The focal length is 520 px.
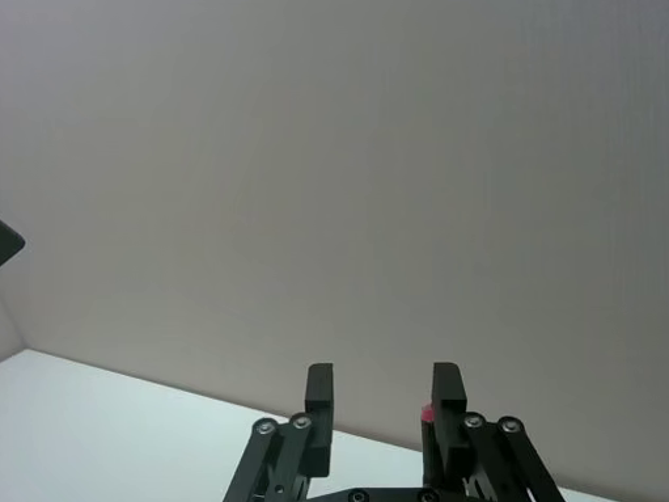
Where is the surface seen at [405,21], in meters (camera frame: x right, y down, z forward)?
(0.038, -0.123, 0.281)

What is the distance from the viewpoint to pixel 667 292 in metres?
0.255

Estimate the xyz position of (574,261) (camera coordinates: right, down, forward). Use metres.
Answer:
(0.131, 0.006, 0.276)

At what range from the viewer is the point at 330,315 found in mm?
406

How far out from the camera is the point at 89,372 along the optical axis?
680mm

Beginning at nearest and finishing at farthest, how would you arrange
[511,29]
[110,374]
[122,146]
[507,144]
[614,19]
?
[614,19], [511,29], [507,144], [122,146], [110,374]

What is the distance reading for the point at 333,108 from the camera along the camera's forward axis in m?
0.328

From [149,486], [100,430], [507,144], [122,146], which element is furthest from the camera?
[100,430]

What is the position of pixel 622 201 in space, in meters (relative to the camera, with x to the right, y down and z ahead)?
(0.143, -0.025, 0.251)

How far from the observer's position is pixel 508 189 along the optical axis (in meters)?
0.282

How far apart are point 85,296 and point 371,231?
1.481 feet

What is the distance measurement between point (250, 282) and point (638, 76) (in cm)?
32.0

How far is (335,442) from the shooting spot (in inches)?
17.38

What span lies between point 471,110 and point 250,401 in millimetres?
373

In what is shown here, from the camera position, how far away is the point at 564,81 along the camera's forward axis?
9.69 inches

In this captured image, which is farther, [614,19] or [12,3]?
[12,3]

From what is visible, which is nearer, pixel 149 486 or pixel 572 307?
pixel 572 307

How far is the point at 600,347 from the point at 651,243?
70 mm

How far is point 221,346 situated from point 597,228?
36.9 centimetres

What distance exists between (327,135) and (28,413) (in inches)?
20.86

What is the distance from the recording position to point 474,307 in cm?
32.5

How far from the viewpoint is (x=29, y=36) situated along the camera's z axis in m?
0.485
